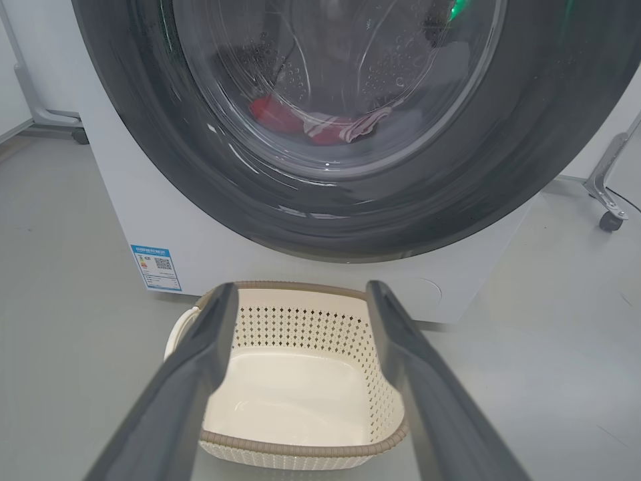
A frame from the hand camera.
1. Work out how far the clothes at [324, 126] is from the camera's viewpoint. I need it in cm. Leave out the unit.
44.9
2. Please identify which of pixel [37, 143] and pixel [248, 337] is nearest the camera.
pixel [248, 337]
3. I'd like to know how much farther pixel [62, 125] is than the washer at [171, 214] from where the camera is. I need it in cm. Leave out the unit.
54.8
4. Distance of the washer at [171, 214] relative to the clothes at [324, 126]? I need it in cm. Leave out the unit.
25.1
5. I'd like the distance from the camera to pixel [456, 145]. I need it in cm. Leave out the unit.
36.3
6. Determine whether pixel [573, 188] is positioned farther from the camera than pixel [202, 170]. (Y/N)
Y
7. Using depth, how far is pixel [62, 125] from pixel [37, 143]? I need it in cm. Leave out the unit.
9.9
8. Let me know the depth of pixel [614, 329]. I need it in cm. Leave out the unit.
68.3
